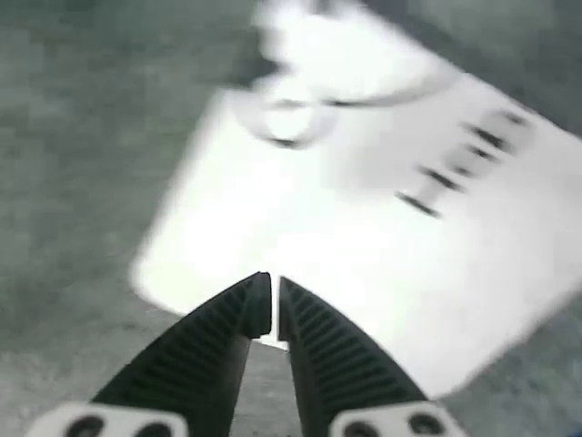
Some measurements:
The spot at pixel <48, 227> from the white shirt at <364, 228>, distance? 14.7 cm
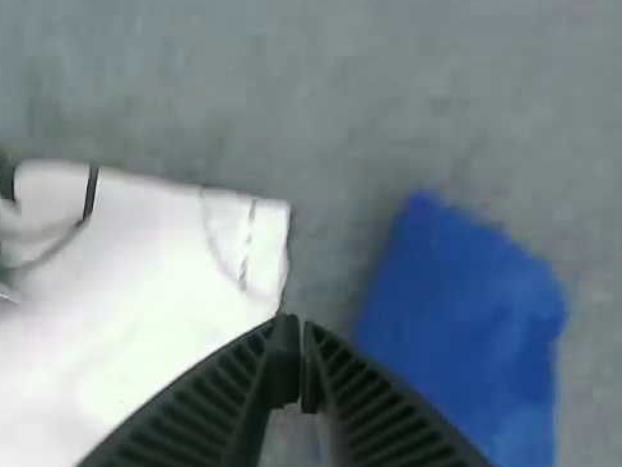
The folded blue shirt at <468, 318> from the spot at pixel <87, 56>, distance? 29.1 cm
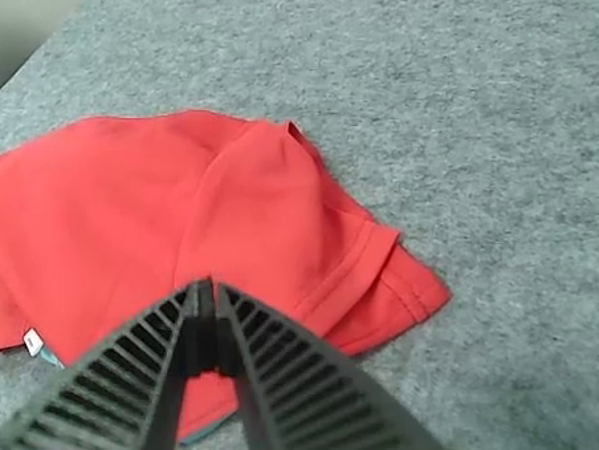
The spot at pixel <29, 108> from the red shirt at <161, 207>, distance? 22.8 cm
